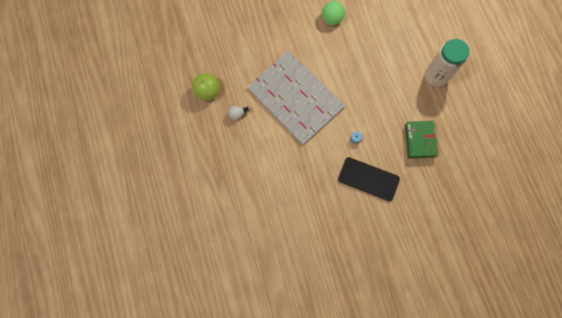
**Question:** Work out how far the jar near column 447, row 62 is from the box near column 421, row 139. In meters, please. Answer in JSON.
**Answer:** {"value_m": 0.193}

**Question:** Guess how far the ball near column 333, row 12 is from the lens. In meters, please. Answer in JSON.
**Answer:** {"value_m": 1.075}

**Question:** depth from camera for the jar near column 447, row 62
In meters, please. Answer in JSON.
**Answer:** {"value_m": 0.948}

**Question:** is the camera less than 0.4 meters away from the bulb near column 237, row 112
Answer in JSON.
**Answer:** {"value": false}

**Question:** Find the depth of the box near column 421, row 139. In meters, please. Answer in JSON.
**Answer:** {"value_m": 1.014}

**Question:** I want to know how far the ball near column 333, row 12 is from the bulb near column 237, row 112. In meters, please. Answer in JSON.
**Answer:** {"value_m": 0.369}

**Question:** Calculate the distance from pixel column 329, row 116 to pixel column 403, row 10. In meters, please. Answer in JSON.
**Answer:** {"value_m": 0.378}

